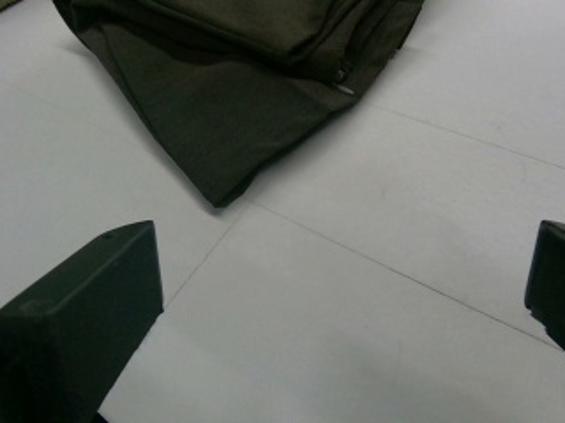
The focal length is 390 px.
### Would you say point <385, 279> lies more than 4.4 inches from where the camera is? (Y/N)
Y

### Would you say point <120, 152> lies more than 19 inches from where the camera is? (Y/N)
N

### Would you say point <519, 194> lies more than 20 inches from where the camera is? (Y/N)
N

